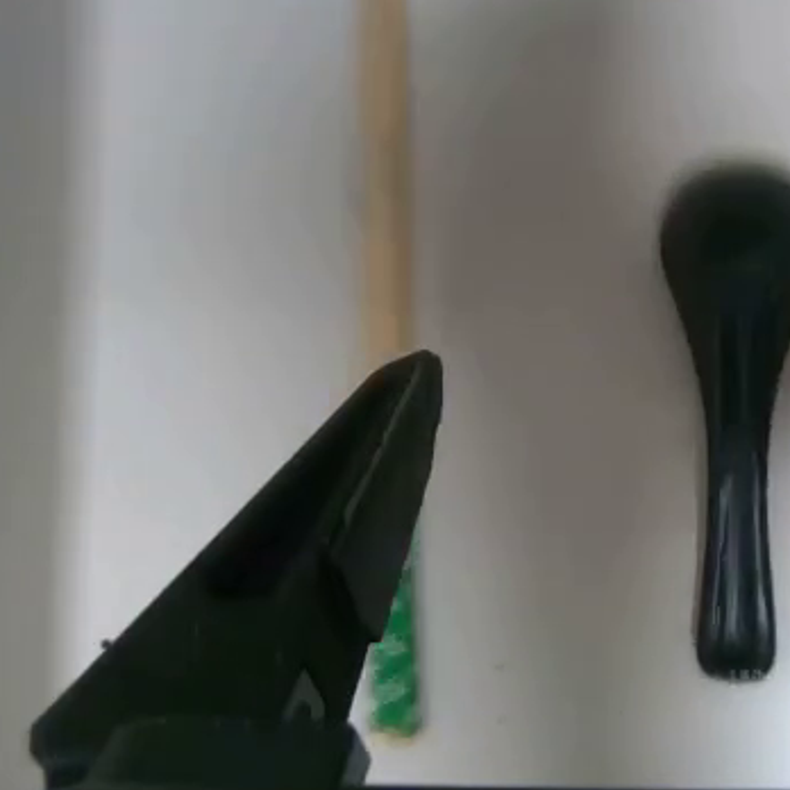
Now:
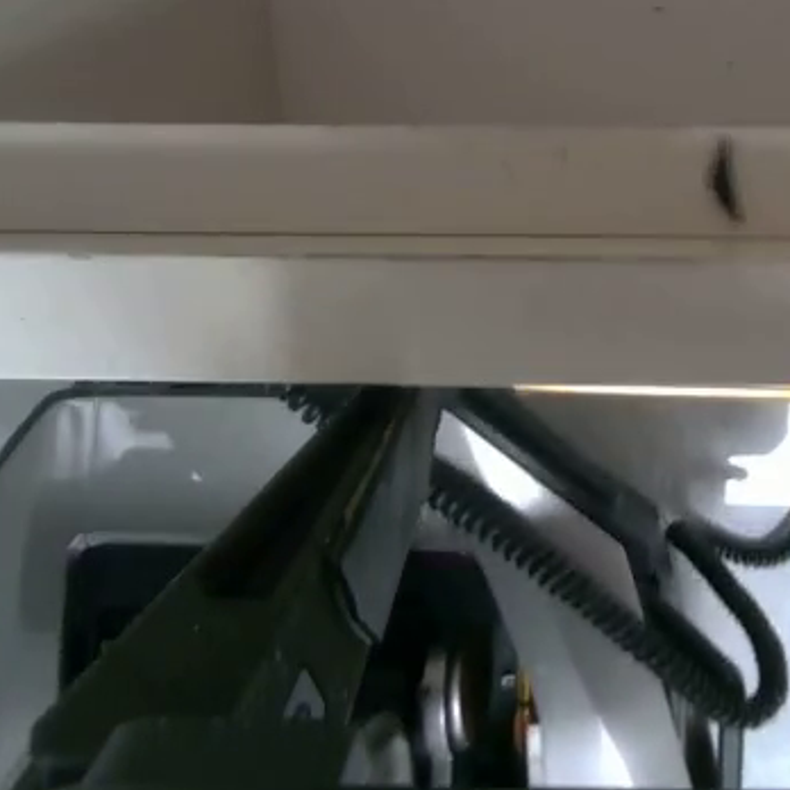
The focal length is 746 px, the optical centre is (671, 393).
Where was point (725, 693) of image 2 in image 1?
out of view
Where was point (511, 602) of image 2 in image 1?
out of view
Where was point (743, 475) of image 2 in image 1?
out of view
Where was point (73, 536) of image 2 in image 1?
out of view
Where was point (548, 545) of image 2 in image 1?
out of view
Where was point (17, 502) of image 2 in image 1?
out of view
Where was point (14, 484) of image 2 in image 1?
out of view
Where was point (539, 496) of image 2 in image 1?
out of view
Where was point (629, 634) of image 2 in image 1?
out of view
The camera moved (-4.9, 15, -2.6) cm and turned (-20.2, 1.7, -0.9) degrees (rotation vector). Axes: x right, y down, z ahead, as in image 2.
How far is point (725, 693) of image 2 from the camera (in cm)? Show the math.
Same point in image 1: out of view, so can't triangulate
Depth by eye ~ 46.5 cm
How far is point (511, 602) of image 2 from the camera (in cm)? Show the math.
Same point in image 1: out of view, so can't triangulate
Depth by eye ~ 41.9 cm
